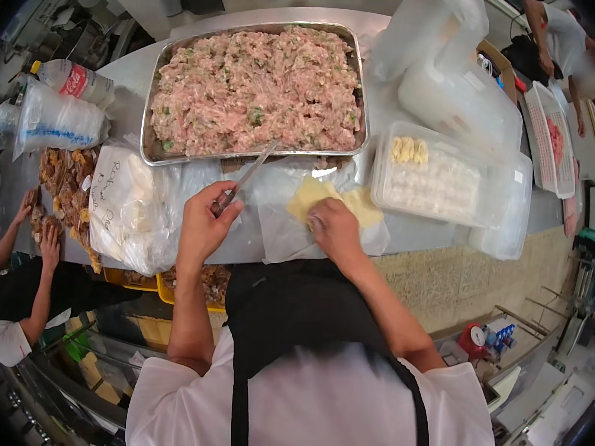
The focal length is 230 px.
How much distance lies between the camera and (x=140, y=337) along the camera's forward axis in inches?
59.60

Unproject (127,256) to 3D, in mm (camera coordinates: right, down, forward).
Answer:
(-391, 78, 415)

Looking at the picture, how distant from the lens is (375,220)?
1.632 feet

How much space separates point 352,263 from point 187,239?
25.5 centimetres

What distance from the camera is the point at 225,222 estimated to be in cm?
30.4

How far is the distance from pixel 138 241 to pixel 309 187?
399mm

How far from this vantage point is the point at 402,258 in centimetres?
148.8

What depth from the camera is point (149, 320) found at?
1.517 m

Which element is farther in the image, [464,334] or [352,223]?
[464,334]

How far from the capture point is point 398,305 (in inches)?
13.90

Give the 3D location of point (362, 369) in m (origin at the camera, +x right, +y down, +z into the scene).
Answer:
(0.067, 0.153, 0.195)

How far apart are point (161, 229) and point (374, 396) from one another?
0.444 m

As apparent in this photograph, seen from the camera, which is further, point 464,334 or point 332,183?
point 464,334

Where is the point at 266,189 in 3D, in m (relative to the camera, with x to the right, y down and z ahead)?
(-0.065, -0.072, 0.481)

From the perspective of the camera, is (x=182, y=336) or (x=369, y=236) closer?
(x=182, y=336)

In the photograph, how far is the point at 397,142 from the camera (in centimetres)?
39.5

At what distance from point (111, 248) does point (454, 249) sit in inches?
80.48

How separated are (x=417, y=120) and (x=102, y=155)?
2.617 feet

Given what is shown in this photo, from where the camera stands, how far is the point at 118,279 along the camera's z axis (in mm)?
1254

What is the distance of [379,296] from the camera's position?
0.354 meters

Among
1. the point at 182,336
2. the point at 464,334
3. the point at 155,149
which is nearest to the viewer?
the point at 182,336

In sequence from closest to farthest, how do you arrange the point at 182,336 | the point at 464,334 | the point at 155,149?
1. the point at 182,336
2. the point at 155,149
3. the point at 464,334

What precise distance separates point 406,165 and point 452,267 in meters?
1.576
